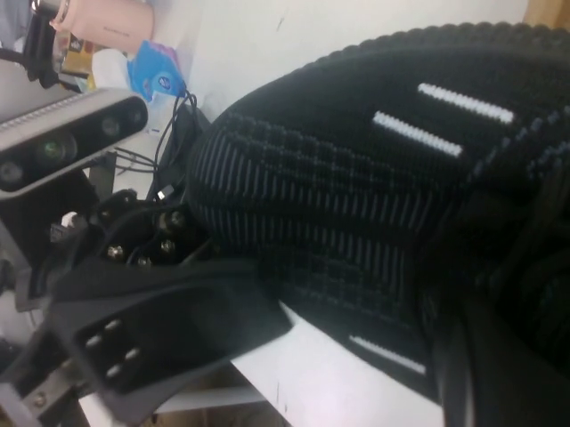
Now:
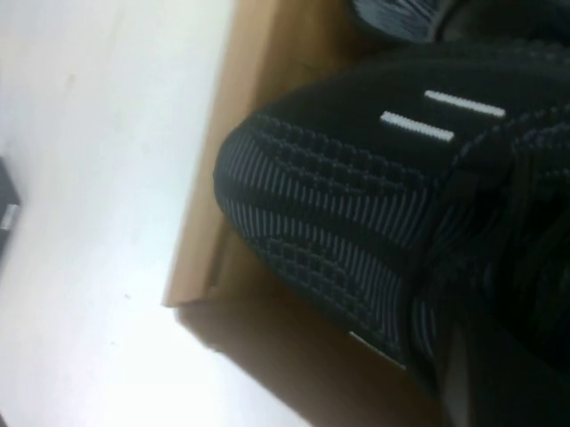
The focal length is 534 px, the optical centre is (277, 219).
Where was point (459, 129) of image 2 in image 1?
moved
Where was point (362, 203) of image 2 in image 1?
moved
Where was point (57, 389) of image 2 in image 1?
hidden
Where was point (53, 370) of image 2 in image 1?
hidden
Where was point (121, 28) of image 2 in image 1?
out of view
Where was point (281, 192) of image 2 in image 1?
moved
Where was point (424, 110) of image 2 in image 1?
moved
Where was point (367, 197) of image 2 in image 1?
moved
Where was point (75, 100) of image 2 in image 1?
[285, 36]
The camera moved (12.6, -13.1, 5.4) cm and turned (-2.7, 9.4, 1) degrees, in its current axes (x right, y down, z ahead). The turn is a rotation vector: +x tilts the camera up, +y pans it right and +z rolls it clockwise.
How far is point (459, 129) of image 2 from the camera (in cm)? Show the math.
In image 1: it moved, so can't triangulate
Estimated depth ≈ 13.2 cm
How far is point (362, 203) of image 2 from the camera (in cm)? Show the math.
In image 1: it moved, so can't triangulate
Estimated depth ≈ 13.9 cm
